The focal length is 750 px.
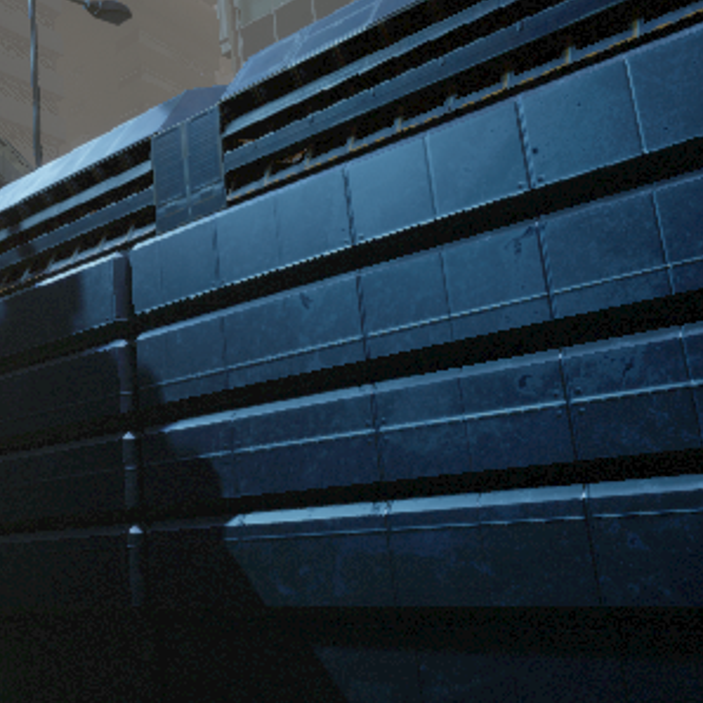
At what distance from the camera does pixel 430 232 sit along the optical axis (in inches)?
230

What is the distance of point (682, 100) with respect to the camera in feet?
16.0

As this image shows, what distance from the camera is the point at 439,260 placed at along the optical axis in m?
5.71

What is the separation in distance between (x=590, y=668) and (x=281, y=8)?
2933 centimetres

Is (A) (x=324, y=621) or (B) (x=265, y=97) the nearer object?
(A) (x=324, y=621)

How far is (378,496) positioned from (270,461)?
100 centimetres

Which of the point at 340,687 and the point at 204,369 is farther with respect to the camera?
the point at 204,369

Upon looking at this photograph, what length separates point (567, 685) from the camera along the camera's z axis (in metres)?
5.18

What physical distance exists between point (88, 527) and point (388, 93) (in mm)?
5361

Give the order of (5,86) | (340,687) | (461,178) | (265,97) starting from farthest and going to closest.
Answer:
(5,86), (265,97), (340,687), (461,178)

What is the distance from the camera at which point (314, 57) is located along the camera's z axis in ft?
23.3

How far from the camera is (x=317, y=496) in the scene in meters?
6.22

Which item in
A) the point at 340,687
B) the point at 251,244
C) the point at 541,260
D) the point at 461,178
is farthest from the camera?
the point at 251,244

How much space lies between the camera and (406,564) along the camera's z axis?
566 centimetres

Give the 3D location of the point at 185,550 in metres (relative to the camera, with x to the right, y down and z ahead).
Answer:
(-1.54, 1.82, 6.88)

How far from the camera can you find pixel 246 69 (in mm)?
8106

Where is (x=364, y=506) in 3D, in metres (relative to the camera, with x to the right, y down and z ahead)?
(0.09, 1.21, 5.97)

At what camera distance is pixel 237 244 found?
22.5 feet

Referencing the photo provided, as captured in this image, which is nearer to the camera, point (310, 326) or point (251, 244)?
point (310, 326)

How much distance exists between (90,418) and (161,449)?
111 centimetres

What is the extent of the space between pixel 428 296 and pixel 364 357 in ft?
2.35

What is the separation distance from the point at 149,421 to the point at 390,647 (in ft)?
11.0

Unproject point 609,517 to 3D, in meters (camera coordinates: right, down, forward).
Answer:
(1.63, 1.06, 4.92)
